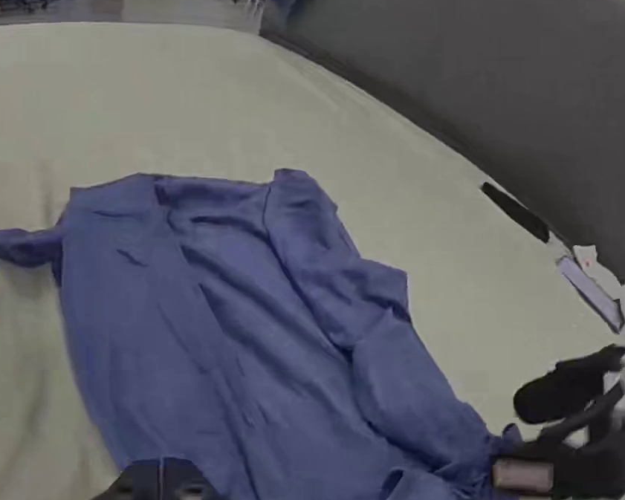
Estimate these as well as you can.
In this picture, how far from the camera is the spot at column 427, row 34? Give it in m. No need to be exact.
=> I'd say 0.95 meters.
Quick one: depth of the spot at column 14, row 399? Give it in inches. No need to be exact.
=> That's 8 inches.
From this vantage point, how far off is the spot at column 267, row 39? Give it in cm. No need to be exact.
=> I'd estimate 137 centimeters.
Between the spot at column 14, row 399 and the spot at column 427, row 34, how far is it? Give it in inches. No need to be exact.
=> Estimated: 42 inches.
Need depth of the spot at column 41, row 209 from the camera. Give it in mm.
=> 359 millimeters, roughly.
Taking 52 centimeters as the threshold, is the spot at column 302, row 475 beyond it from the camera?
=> no
